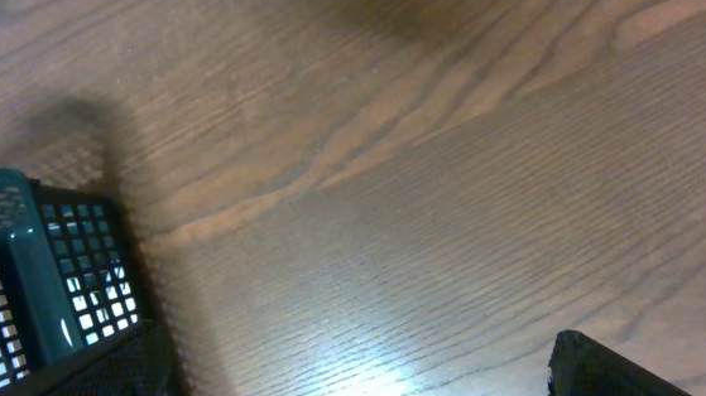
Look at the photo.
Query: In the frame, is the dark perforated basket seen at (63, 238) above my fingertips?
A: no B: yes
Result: B
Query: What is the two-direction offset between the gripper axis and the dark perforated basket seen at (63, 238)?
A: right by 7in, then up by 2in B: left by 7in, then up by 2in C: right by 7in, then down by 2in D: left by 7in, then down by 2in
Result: D
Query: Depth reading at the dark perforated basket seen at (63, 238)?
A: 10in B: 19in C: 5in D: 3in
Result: A
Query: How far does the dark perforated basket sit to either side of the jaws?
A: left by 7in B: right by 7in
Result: A
